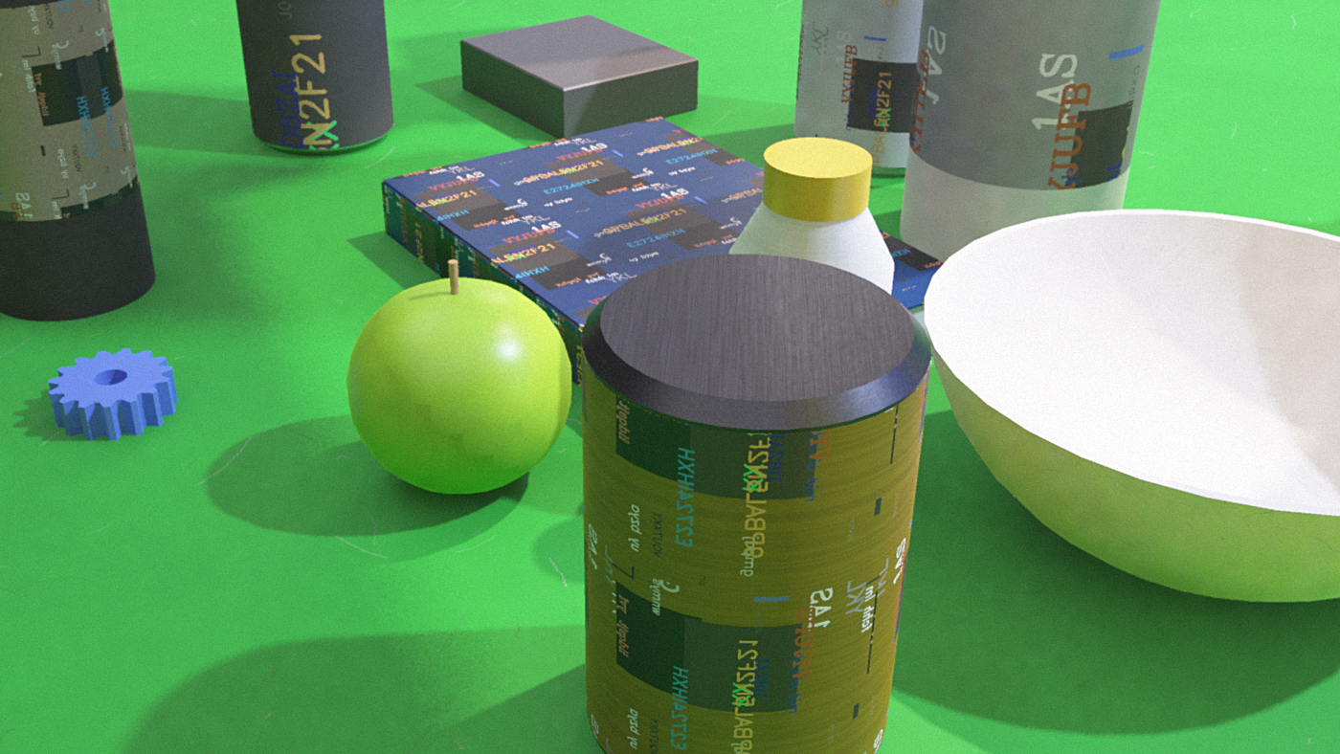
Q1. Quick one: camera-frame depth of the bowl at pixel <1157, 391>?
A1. 48.3 centimeters

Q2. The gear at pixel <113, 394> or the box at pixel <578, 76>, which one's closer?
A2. the gear

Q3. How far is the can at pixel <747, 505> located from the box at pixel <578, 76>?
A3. 45.2 centimeters

